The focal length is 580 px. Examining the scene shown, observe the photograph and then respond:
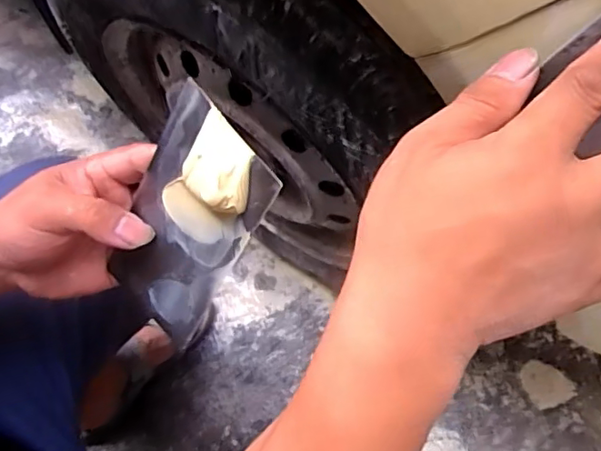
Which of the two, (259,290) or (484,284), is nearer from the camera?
(484,284)

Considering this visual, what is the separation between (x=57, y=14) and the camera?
63.3 cm

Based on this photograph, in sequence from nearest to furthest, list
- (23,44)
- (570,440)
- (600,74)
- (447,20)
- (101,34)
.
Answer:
(600,74), (447,20), (101,34), (570,440), (23,44)

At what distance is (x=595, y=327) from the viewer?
383mm

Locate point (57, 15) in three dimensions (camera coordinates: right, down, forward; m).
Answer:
(-0.260, -0.226, 0.636)

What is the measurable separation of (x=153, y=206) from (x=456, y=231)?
19.1 cm

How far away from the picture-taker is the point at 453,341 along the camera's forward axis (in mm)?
215

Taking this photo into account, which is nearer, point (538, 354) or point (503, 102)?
point (503, 102)

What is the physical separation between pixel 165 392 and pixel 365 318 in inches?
28.25

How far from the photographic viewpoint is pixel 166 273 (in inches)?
13.20

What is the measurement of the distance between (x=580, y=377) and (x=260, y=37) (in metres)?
0.70

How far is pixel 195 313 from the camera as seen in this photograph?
33.4cm

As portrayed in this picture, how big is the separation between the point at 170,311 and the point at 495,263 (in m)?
0.20

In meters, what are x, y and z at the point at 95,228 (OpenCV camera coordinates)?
(-0.111, 0.002, 0.321)

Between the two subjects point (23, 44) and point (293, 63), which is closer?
point (293, 63)

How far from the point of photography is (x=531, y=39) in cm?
23.8

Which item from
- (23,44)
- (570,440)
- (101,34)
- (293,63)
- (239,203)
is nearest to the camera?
(239,203)

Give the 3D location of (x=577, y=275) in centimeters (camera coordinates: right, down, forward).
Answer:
(10.2, 1.8, 20.8)

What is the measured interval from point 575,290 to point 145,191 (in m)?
0.23

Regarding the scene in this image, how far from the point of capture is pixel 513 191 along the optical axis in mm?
196

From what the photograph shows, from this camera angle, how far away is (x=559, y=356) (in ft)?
2.75

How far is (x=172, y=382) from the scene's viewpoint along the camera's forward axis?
870mm

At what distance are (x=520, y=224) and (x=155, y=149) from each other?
0.676 ft
